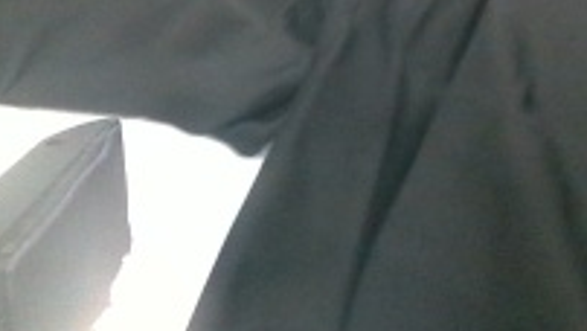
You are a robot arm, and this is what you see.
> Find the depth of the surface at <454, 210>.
16 centimeters
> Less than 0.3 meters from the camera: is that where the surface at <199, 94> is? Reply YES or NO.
YES
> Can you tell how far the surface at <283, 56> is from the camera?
18 centimeters
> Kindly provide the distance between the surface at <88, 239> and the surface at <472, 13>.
14 centimeters
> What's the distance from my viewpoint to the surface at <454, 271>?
15 centimeters
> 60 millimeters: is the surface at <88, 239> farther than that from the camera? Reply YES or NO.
YES
